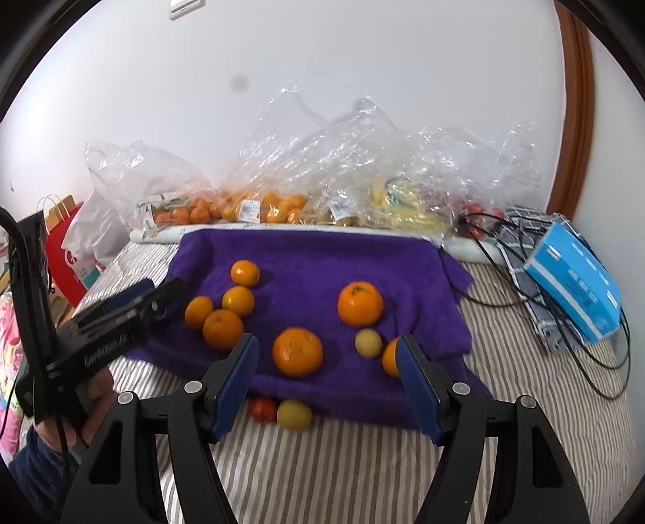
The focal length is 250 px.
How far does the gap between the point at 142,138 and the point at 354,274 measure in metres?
0.588

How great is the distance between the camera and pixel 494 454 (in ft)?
0.427

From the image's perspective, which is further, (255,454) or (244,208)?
(244,208)

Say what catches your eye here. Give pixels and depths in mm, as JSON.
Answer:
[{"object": "large orange", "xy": [297, 352], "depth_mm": 192}, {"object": "purple towel", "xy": [315, 258], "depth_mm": 324}, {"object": "striped bed", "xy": [363, 464], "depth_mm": 147}, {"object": "red fruit", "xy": [262, 409], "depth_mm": 168}, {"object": "yellow fruit", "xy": [294, 414], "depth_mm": 162}]

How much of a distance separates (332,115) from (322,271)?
0.272 metres

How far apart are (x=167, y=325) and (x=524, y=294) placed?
439 mm

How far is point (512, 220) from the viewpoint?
1.061 feet

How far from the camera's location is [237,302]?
0.795 ft

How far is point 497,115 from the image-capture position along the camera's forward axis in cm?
30.8

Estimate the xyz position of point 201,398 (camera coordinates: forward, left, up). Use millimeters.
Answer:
(69, 42, -42)

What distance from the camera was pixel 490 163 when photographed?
1.017 ft

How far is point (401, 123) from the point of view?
36.2 centimetres

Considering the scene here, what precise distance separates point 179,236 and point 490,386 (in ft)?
1.602

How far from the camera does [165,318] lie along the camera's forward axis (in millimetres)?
241

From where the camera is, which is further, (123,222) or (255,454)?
(123,222)

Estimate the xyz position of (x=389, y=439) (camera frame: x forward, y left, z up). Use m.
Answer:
(0.161, -0.050, -0.131)

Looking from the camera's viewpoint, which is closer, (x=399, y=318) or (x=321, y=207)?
(x=399, y=318)

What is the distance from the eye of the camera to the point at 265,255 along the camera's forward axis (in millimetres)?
333
